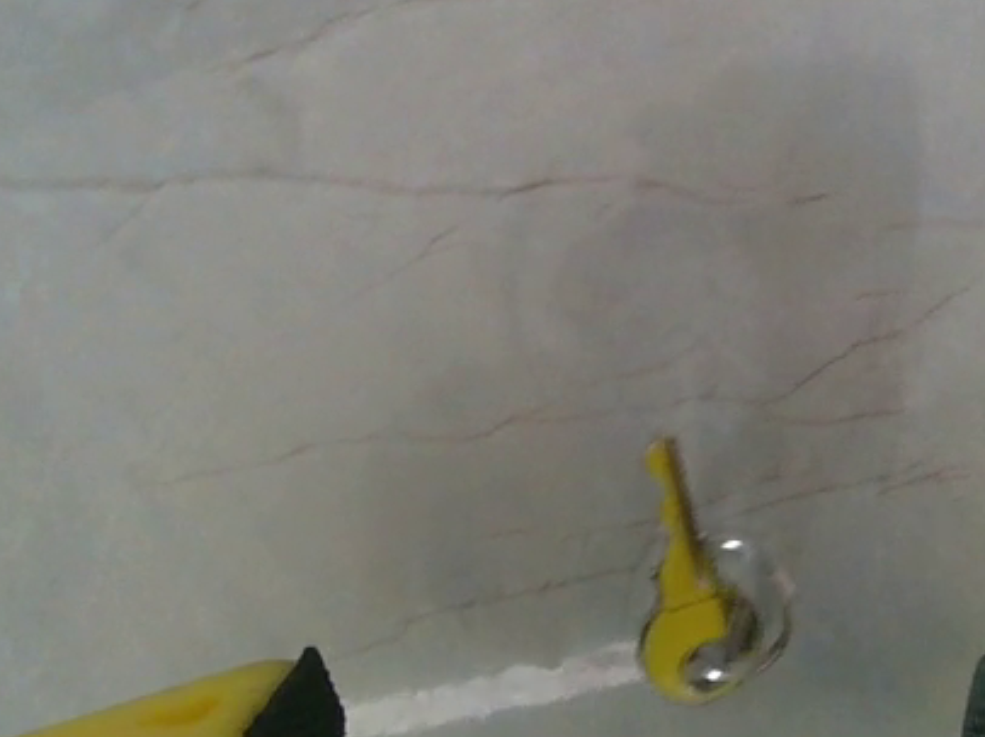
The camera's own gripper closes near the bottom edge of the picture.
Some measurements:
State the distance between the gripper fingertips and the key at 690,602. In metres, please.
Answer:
0.015 m
